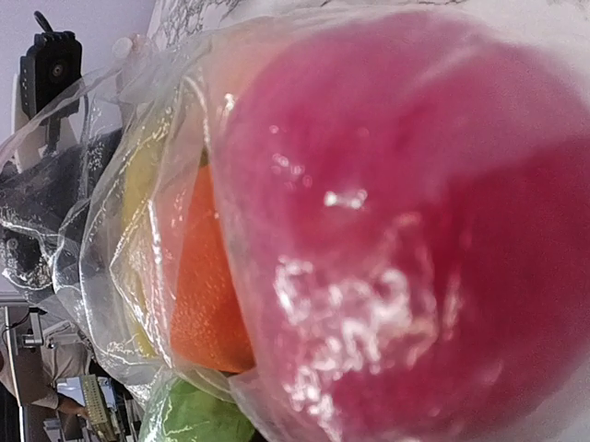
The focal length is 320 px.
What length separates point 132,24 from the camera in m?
0.578

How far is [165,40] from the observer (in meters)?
0.398

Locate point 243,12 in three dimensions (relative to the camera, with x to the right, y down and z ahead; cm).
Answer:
(-3.2, -14.9, 19.5)

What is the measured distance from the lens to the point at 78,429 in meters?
2.336

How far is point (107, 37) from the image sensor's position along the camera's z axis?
0.563 m

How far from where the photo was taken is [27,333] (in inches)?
30.04

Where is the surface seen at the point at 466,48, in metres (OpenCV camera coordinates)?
(0.054, -0.052, 0.076)

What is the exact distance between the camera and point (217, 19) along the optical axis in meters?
0.235

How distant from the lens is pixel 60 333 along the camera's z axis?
1.125m

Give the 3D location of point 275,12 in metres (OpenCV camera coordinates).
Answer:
(-0.007, -0.122, 0.160)

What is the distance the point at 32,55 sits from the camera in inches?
4.66

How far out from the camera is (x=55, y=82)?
142 mm
